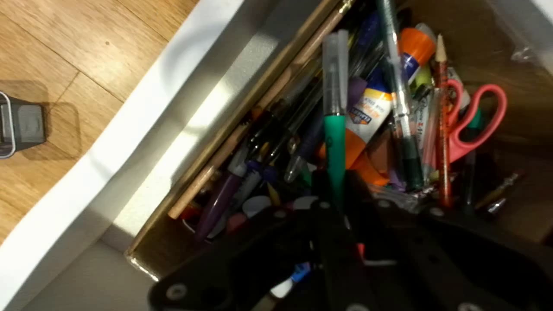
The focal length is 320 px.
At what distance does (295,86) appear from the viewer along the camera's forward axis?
192 mm

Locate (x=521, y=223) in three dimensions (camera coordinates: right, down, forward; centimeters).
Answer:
(16.0, 4.3, 20.9)

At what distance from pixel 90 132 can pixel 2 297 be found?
0.50 m

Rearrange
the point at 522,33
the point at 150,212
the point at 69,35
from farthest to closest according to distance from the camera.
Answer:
the point at 69,35, the point at 150,212, the point at 522,33

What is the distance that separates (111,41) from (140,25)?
5.9 centimetres

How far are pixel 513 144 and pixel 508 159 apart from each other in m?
0.01

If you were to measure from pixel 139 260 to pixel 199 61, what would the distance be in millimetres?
109

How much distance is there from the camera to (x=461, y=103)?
0.23 m

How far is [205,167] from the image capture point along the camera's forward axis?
0.668ft

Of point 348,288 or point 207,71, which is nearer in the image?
point 348,288

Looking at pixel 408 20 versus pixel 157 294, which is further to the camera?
pixel 408 20

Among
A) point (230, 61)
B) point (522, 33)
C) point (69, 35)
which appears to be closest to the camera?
point (522, 33)

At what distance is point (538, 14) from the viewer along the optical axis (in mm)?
165

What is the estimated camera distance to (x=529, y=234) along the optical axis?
201 mm

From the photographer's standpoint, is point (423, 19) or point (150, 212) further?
point (150, 212)

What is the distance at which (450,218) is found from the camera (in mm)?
116

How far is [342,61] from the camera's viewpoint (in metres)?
0.15

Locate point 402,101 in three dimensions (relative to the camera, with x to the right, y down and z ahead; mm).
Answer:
(77, -35, 199)

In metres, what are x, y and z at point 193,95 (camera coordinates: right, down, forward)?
(-0.053, -0.039, 0.196)

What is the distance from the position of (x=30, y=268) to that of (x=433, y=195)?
0.24 meters

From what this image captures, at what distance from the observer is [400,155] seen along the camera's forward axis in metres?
0.21

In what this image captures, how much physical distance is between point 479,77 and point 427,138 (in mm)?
59

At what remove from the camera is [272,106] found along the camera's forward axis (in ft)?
0.61
